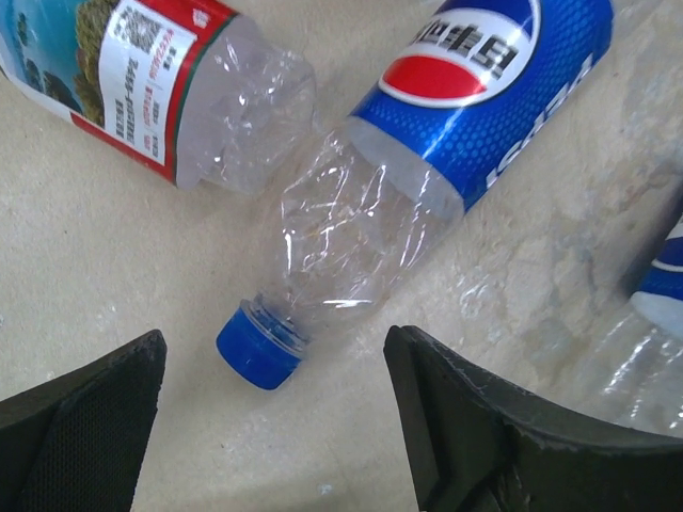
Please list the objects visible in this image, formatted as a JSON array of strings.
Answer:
["clear plastic bottle with a blue label and blue cap", "clear plastic bottle with a red, white and teal label", "partly visible clear plastic bottle with a blue label", "two dark gripper fingers", "beige surface"]
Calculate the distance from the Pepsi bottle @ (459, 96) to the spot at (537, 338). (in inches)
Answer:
5.0 inches
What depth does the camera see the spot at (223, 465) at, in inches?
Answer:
7.6 inches
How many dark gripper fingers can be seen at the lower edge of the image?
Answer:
There are two dark gripper fingers.
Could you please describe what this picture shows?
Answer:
The picture shows several clear plastic bottles with colourful labels lying on a beige surface, with the dark fingers of a gripper in the foreground.
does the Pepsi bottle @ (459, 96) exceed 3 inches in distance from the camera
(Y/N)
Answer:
Y
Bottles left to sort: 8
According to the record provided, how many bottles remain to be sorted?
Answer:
8 bottles
